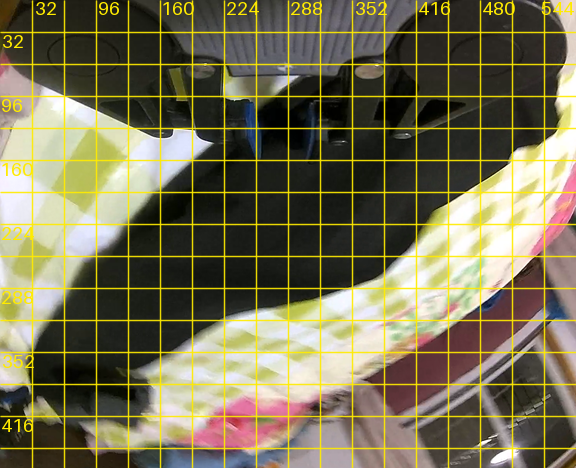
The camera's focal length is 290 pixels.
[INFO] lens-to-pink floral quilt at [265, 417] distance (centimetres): 79.3
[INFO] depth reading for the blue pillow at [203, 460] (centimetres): 63.4
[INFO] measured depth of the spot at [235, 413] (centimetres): 70.2
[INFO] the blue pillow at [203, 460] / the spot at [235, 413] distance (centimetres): 20.2
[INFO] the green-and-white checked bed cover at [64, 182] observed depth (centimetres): 14.8
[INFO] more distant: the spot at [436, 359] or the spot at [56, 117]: spot at [436, 359]
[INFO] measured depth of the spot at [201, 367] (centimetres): 47.7
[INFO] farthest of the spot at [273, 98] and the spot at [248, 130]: spot at [273, 98]
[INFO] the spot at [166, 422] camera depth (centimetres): 56.6
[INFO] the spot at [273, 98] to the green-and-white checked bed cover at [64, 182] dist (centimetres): 14.8
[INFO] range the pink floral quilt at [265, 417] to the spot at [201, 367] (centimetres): 47.6
